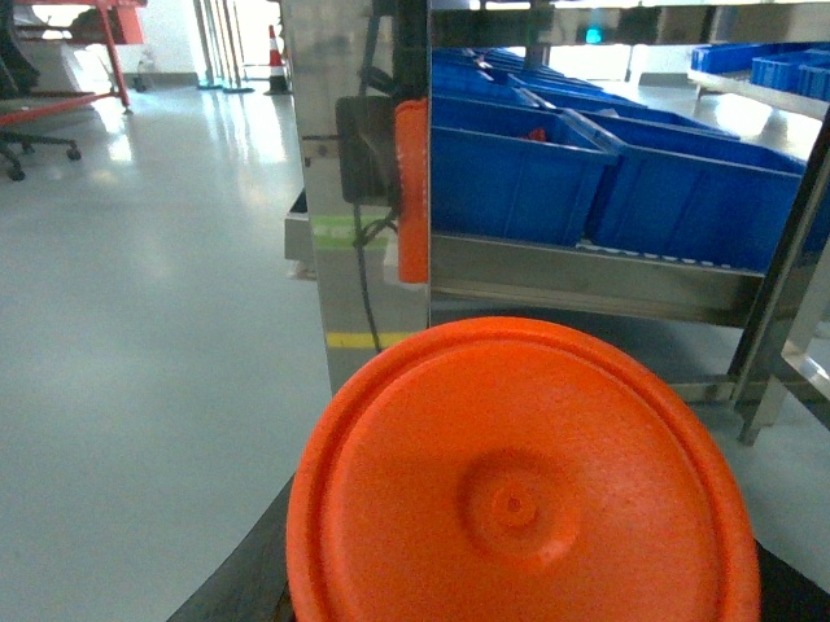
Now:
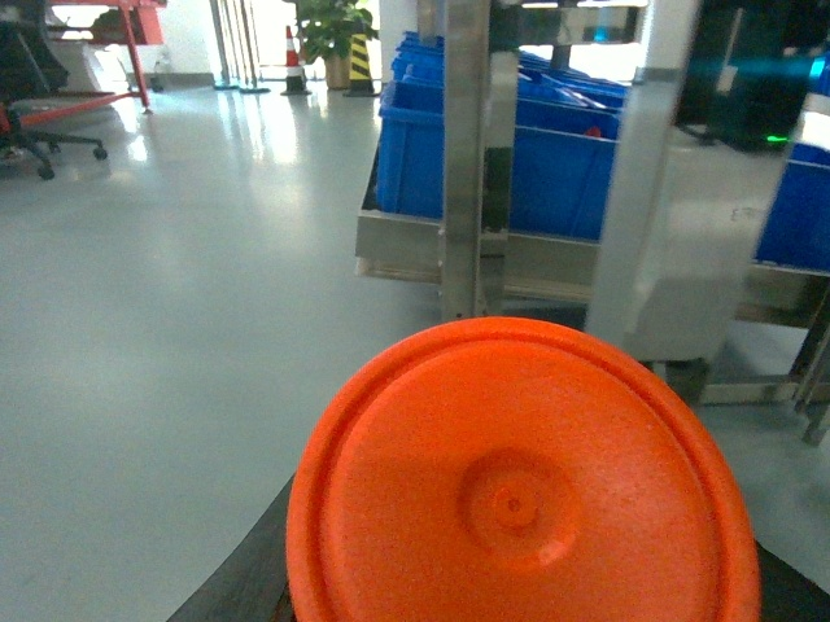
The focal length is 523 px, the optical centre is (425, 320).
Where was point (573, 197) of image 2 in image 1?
[504, 199]
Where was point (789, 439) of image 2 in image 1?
[727, 439]
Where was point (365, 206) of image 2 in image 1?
[295, 209]
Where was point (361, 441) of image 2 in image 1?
moved
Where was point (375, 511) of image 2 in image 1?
moved
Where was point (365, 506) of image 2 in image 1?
moved
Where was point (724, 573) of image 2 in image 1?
on the gripper
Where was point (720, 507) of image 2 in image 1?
on the gripper
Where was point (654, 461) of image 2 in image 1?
on the gripper
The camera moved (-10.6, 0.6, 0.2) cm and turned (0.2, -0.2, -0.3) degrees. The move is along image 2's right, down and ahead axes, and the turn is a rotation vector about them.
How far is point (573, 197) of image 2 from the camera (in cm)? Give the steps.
In image 1: (504, 199)
Lens distortion: small
Without the rotation = (504, 199) rotated by (-0.2, 0.2, 0.3) degrees = (506, 201)
Shift in x = 506 - 573 = -67 px
Pixels from centre = 506 - 425 = 81 px
Depth = (focal length × move right - pixels from centre × move ahead) / shift = (523 × (-10.6) - 81 × 0.2) / (-67) = (-5543.8 - 16.2) / (-67) = -5560 / (-67) = 83.0 cm
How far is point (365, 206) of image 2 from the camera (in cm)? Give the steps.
In image 1: (295, 209)
Lens distortion: small
Without the rotation = (295, 209) rotated by (-0.2, 0.2, 0.3) degrees = (298, 210)
Shift in x = 298 - 365 = -67 px
Pixels from centre = 298 - 425 = -127 px
Depth = (focal length × move right - pixels from centre × move ahead) / shift = (523 × (-10.6) - (-127) × 0.2) / (-67) = (-5543.8 - (-25.4)) / (-67) = -5518.4 / (-67) = 82.4 cm
